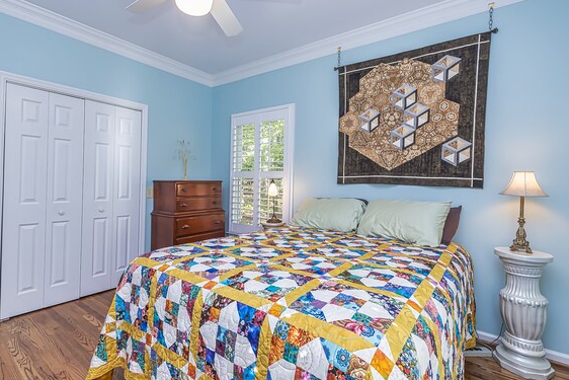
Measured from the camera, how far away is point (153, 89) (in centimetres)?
354

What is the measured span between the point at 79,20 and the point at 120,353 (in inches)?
113

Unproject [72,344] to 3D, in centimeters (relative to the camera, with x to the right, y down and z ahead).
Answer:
(-152, 111, 219)

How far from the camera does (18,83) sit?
2549mm

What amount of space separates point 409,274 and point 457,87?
1711 millimetres

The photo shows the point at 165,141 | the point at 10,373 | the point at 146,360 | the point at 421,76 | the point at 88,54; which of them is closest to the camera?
the point at 146,360

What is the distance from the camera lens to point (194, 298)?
1300 mm

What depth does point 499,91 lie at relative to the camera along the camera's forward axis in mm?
2202

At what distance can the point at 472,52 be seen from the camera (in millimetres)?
2264

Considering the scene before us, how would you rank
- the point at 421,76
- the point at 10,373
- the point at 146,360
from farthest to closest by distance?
the point at 421,76 > the point at 10,373 > the point at 146,360

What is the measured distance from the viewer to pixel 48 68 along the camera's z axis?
2.70 m

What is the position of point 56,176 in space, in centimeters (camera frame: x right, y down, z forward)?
(-212, -12, 280)

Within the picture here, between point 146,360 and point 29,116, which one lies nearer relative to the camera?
point 146,360

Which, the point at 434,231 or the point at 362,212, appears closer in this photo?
the point at 434,231

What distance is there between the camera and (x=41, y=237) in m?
2.73

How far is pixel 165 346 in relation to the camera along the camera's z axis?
1.41 metres

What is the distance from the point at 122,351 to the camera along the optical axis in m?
1.64

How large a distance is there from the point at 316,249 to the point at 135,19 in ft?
8.57

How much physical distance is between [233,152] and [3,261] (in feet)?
8.01

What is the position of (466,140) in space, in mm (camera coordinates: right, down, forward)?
(1428, -391, 2302)

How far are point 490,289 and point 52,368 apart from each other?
307cm

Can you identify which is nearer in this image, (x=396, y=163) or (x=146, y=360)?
(x=146, y=360)

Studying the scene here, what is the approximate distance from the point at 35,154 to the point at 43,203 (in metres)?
0.44
